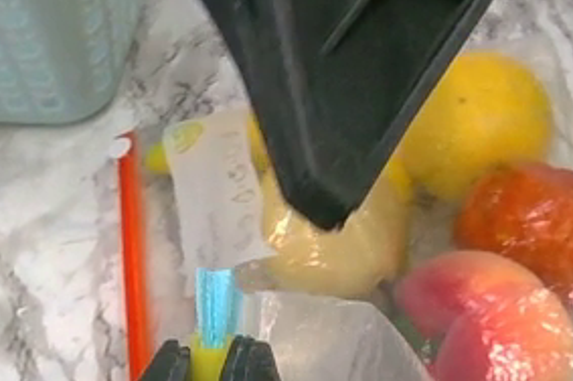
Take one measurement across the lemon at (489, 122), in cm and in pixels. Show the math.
Actual span ≈ 7.9 cm
Edge pixels: (440, 197), (525, 69)
Span in the image = √((525 − 440)² + (197 − 69)²) = 154 px
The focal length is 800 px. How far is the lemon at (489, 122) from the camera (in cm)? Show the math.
Depth = focal length × actual span / span in the image = 800 × 7.9 / 154 = 41.0 cm
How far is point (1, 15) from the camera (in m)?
0.418
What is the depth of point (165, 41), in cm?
54.9
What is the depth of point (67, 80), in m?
0.468
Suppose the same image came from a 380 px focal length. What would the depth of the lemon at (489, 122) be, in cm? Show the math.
Depth = focal length × actual span / span in the image = 380 × 7.9 / 154 = 19.5 cm
